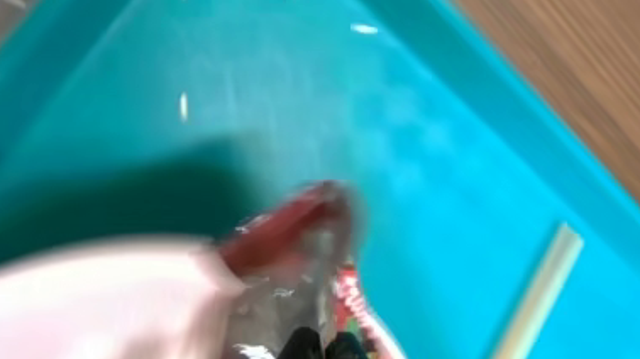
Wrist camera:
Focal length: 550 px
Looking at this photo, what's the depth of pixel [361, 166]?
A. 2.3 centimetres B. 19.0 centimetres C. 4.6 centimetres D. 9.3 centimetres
B

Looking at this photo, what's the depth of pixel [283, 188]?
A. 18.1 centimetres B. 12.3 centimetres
A

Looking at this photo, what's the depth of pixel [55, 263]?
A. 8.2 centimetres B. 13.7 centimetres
B

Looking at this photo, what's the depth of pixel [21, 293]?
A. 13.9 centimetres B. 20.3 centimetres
A

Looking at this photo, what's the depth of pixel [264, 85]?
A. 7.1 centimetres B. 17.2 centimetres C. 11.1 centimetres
B

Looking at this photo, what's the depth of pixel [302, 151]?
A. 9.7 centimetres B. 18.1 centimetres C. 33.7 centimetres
B

